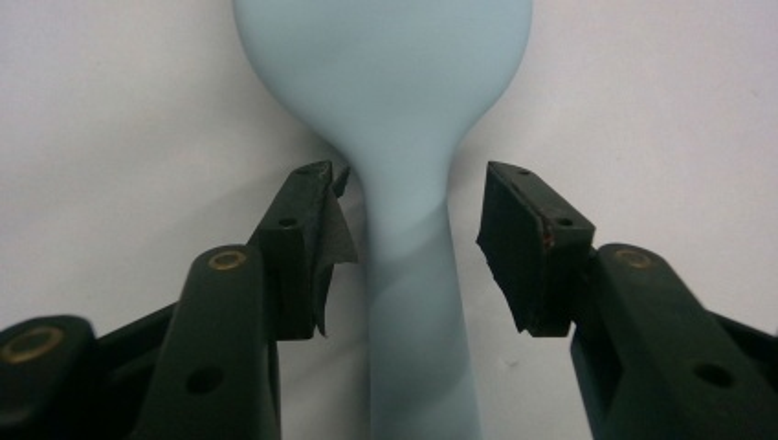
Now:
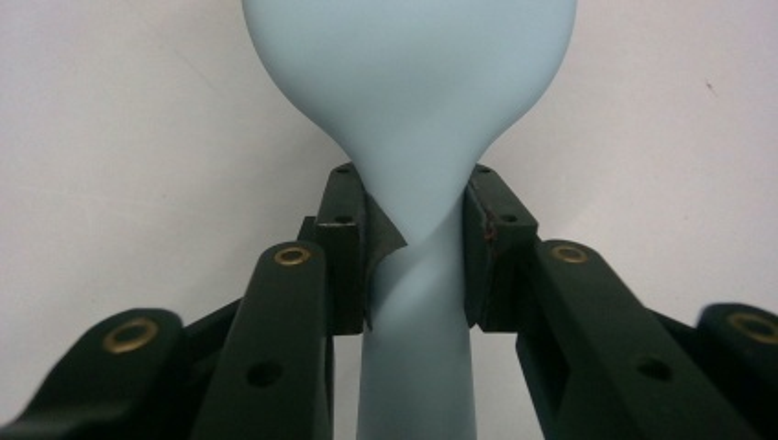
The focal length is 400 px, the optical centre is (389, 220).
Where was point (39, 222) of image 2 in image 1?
[171, 143]
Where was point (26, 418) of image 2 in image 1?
on the gripper
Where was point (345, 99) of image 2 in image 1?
moved
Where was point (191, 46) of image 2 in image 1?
out of view
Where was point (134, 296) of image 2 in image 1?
hidden
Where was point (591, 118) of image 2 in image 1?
out of view
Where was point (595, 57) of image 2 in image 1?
out of view
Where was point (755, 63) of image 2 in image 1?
out of view
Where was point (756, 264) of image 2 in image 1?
out of view
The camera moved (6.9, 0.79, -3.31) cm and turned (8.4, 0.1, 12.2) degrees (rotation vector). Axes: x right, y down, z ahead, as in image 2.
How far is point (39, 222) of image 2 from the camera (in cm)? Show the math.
In image 1: (171, 143)
Lens distortion: small
Without the rotation = (171, 143) rotated by (-8.4, -0.1, -12.2) degrees = (167, 249)
Parallax in x = 167 - 39 = 128 px
Pixels from centre = 167 - 389 = -222 px
Depth = (focal length × move right - pixels from centre × move ahead) / parallax = (400 × 6.9 - (-222) × (-3.31)) / 128 = (2760 - 734.82) / 128 = 2025.18 / 128 = 15.8 cm
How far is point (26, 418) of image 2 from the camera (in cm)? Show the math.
In image 1: it moves with the camera, so can't triangulate
Depth by eye ≈ 4.1 cm
